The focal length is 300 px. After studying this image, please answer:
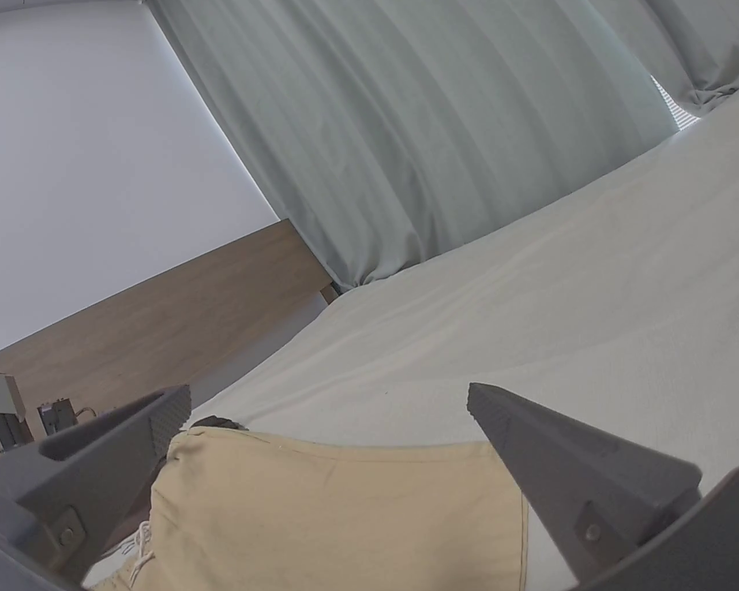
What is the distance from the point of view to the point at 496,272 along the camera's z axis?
2.040 ft

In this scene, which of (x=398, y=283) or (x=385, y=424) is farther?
(x=398, y=283)

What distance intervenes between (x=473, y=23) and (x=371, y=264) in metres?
0.978

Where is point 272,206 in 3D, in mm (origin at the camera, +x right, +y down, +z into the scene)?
(-492, -447, 1422)

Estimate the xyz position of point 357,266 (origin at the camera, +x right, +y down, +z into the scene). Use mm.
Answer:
(-54, -130, 1358)

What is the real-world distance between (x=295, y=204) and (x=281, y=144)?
29.4 centimetres

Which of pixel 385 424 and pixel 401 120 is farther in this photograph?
pixel 401 120

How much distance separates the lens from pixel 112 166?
91.6cm

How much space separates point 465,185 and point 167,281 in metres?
1.127

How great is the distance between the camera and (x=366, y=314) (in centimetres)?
91.9

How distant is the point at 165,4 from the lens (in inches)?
40.53

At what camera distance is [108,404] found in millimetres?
716

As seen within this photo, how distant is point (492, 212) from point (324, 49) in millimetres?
870

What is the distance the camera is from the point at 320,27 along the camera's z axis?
828 mm

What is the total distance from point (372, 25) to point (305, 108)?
442 millimetres

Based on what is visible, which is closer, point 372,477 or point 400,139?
point 372,477

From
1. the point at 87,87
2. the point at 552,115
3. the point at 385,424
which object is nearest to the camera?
the point at 385,424

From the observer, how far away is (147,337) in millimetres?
868

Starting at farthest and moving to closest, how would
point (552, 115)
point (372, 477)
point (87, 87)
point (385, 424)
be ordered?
point (87, 87)
point (552, 115)
point (385, 424)
point (372, 477)

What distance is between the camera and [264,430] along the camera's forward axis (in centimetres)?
52.0

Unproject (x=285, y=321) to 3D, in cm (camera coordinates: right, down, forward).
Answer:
(-35.5, 11.9, 126.1)

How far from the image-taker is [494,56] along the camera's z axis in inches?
26.25

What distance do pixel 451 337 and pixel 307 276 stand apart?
1.003m
